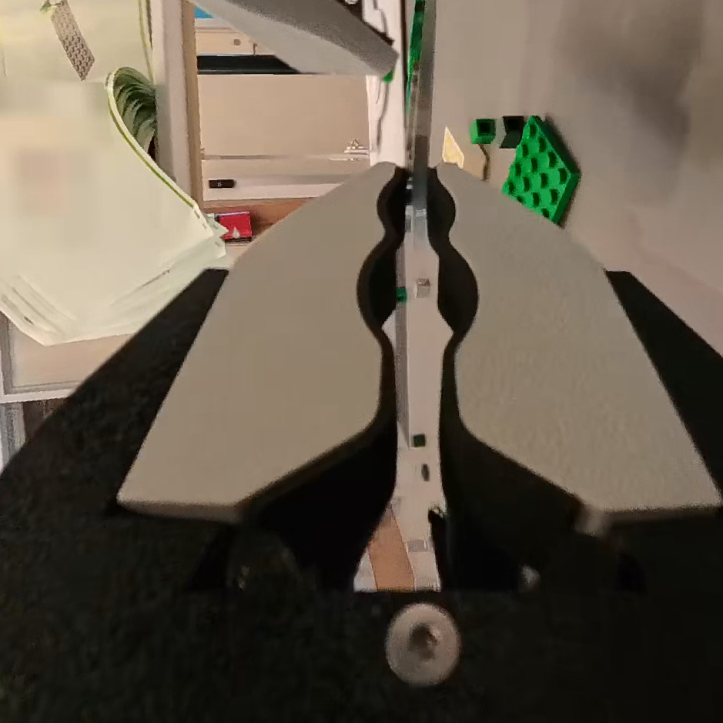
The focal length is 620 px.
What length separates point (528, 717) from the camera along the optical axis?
0.172 feet

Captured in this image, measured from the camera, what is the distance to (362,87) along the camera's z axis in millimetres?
3643

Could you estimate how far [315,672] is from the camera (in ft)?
0.183

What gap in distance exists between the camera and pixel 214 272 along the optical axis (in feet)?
0.319

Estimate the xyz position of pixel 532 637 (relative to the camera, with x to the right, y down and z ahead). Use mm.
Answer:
(14, 21, 56)

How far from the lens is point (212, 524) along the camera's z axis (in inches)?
2.74

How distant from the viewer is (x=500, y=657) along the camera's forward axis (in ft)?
0.181

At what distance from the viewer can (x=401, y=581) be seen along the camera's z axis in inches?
20.58

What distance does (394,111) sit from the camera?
42.1 cm

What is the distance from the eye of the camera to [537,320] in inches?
3.38
